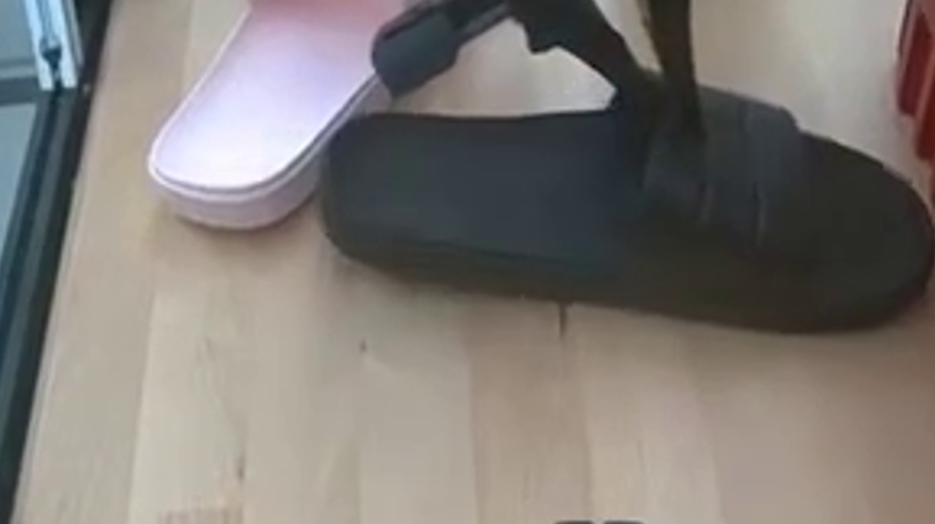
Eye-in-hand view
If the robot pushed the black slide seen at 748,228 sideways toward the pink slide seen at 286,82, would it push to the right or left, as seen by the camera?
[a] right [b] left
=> [b] left
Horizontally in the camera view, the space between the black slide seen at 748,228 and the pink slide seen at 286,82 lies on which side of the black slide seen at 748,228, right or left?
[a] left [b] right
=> [a] left
